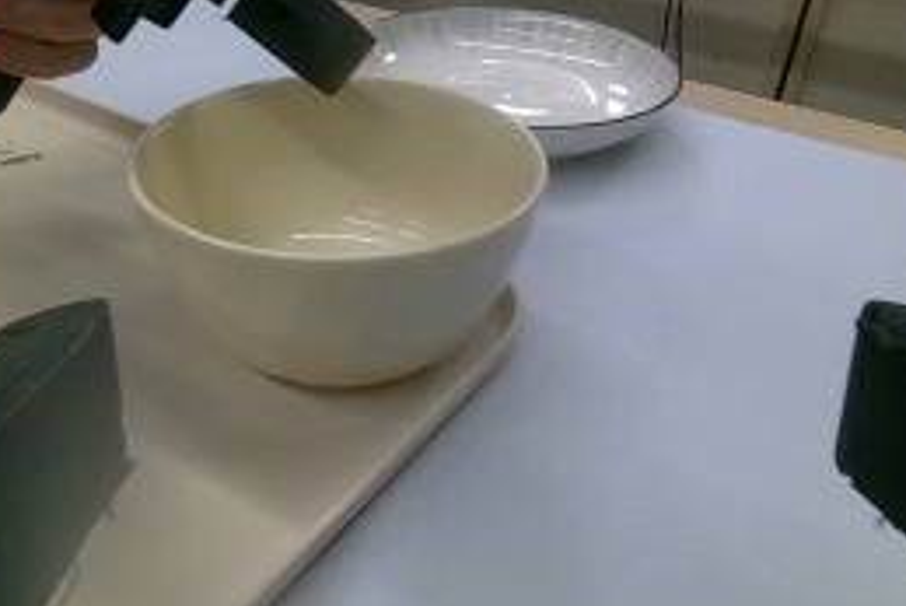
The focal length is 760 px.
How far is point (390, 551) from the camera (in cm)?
19.2
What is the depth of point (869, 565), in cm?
19.0
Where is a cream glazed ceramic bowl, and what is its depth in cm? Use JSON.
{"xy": [337, 211], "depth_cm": 29.0}
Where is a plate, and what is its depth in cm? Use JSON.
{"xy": [564, 71], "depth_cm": 44.4}
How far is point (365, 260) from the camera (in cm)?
18.5
